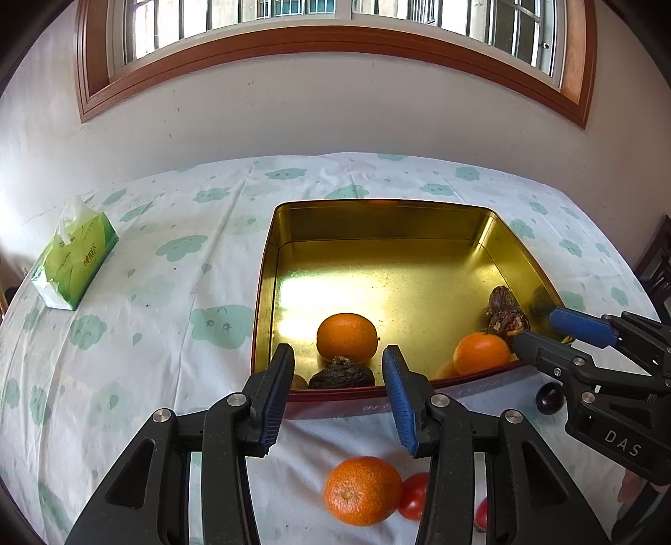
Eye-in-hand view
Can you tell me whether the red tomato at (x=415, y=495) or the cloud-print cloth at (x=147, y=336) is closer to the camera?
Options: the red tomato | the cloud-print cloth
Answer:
the red tomato
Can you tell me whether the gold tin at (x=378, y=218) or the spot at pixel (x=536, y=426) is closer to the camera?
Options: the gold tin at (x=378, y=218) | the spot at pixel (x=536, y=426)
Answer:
the spot at pixel (x=536, y=426)
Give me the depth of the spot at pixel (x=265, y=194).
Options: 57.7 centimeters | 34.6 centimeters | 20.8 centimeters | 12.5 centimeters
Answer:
34.6 centimeters
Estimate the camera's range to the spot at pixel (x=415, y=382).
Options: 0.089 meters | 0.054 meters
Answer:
0.089 meters
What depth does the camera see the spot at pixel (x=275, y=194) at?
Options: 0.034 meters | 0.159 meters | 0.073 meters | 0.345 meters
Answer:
0.345 meters
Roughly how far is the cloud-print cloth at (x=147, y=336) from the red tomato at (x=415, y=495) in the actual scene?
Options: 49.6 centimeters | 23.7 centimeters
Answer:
23.7 centimeters
